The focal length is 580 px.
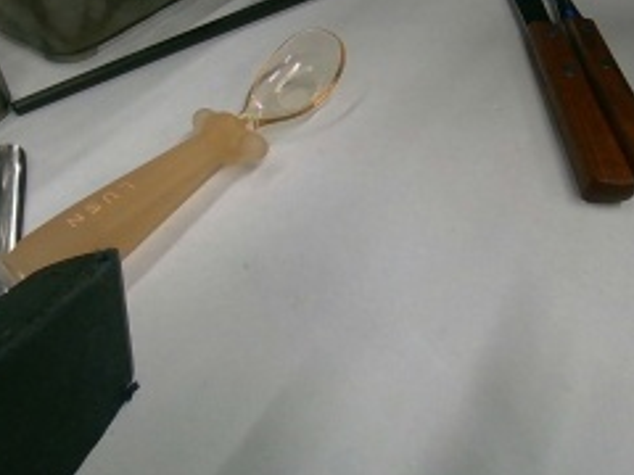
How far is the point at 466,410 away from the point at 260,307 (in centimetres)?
5.8

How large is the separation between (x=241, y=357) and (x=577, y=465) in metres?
0.084

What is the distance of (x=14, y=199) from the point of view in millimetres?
168

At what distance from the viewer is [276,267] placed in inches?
6.29

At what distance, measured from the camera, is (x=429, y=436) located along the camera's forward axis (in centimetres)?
13.3

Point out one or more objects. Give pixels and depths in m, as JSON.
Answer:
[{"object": "wood-handled knife", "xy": [569, 88], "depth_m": 0.208}]

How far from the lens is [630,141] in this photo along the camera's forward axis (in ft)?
0.618

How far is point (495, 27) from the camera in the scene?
249 mm

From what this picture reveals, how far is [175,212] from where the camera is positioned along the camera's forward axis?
6.67 inches

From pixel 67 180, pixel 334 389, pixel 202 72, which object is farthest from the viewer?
pixel 202 72

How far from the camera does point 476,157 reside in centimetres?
19.4

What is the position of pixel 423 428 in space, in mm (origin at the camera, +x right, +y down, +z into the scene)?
(25, 45, 134)

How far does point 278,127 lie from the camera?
19.6cm

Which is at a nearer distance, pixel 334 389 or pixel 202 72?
pixel 334 389

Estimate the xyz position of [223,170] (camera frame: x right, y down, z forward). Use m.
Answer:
(-0.029, -0.021, 0.181)

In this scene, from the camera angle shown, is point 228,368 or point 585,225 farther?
point 585,225

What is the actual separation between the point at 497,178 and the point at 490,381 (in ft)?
0.247

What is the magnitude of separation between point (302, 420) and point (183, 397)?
2.8cm
